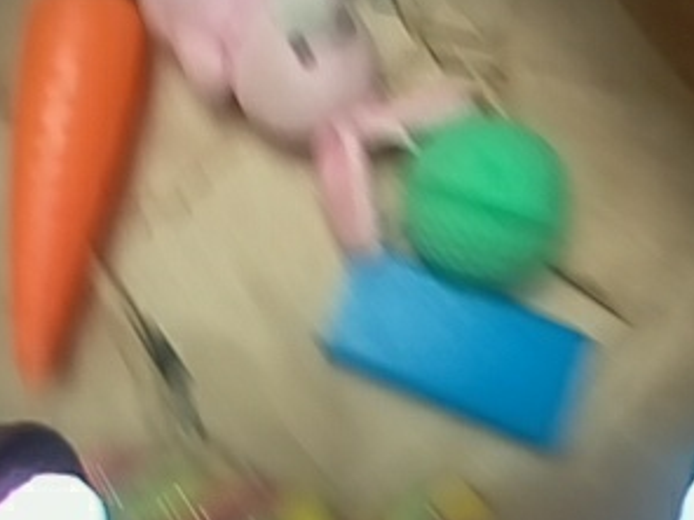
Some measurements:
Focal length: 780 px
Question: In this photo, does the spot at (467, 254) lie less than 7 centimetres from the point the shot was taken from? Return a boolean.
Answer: False

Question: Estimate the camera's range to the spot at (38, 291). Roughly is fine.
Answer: Roughly 18 centimetres.

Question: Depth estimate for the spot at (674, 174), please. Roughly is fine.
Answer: Roughly 20 centimetres.

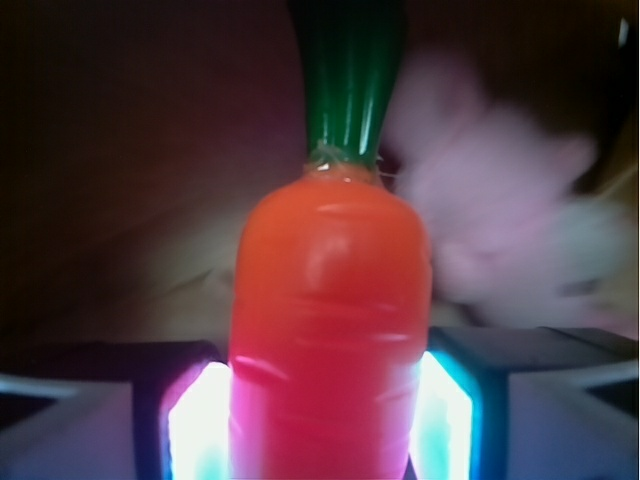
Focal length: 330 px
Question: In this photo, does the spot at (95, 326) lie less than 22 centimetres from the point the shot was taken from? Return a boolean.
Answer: True

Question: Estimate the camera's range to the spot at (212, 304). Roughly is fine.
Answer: Roughly 11 centimetres.

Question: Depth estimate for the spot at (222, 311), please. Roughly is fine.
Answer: Roughly 11 centimetres.

